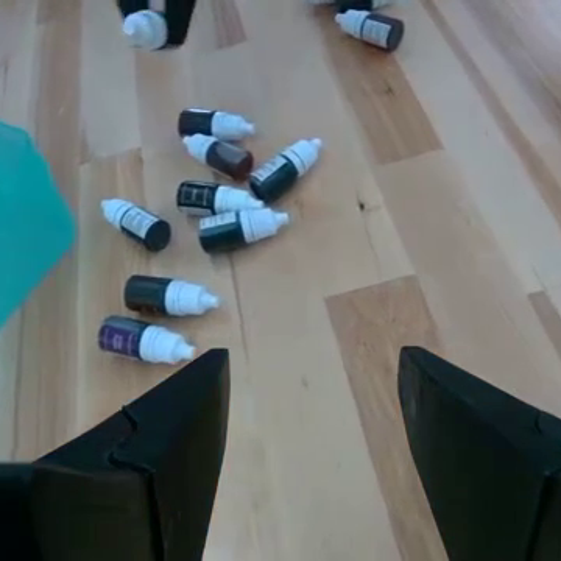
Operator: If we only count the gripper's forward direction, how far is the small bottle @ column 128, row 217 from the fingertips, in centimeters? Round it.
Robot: 18 centimetres
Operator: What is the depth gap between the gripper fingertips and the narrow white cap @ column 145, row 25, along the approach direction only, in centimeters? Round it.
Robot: 18 centimetres
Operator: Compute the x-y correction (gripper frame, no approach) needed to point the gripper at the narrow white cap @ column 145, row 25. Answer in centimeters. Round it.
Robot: 7 centimetres left, 9 centimetres up
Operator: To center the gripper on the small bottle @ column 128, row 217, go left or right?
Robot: left
